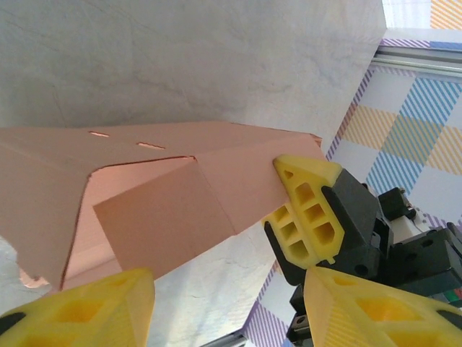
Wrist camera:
In gripper coordinates, how is the paper box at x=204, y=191 offset from the fingertips? Round it. Answer: 0.01 m to the left; 0.01 m up; 0.04 m forward
